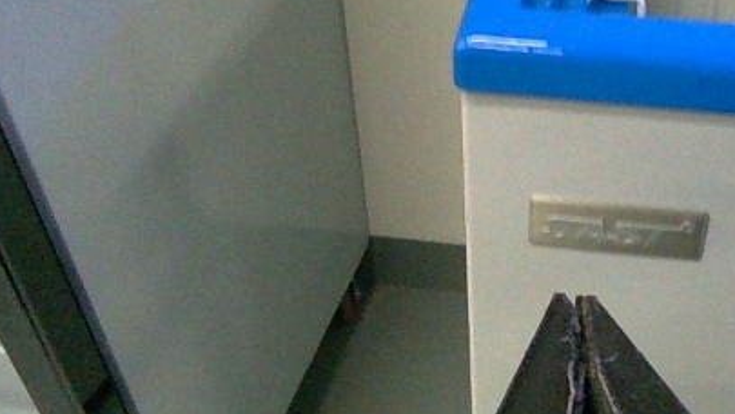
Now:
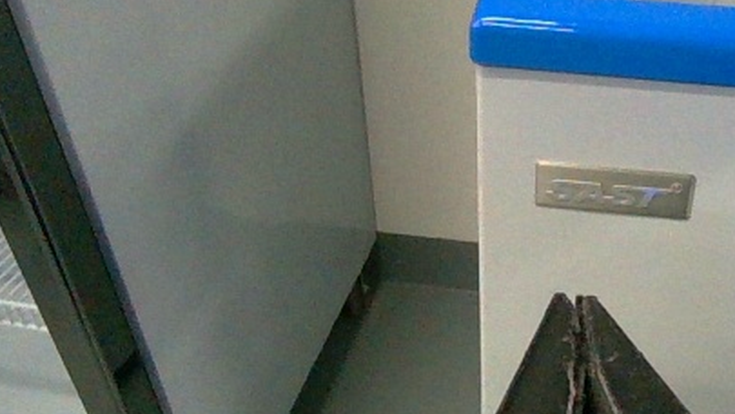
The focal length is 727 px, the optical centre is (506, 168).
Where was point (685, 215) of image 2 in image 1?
[696, 255]
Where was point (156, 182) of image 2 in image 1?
[128, 198]
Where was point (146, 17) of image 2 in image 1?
[113, 23]
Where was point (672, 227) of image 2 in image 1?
[682, 269]
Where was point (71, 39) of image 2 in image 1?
[28, 49]
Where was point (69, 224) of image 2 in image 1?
[30, 248]
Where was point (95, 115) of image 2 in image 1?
[57, 130]
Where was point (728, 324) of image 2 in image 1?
out of view
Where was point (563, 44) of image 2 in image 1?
[558, 68]
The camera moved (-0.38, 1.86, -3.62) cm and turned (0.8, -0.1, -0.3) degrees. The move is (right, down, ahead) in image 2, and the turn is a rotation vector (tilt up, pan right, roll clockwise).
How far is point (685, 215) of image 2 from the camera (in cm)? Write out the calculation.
Match in image 1: (696, 255)
Lens distortion: small
With the camera's turn undone = (696, 255) rotated by (-0.8, 0.1, 0.3) degrees = (697, 266)
Disparity in y = 266 - 215 = 51 px
Pixels from centre = 266 - 168 = 98 px
Depth = (focal length * move down - pixels from centre * move ahead) / disparity = (727 * 1.86 - 98 * (-3.62)) / 51 = (1352.22 - (-354.76)) / 51 = 1706.98 / 51 = 33.5 cm
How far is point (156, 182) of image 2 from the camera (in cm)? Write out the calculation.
Match in image 1: (128, 198)
Lens distortion: small
With the camera's turn undone = (128, 198) rotated by (-0.8, 0.1, 0.3) degrees = (129, 206)
Disparity in x = 129 - 156 = -27 px
Pixels from centre = 129 - 506 = -377 px
Depth = (focal length * move right - pixels from centre * move ahead) / disparity = (727 * (-0.38) - (-377) * (-3.62)) / (-27) = (-276.26 - 1364.74) / (-27) = -1641 / (-27) = 60.8 cm
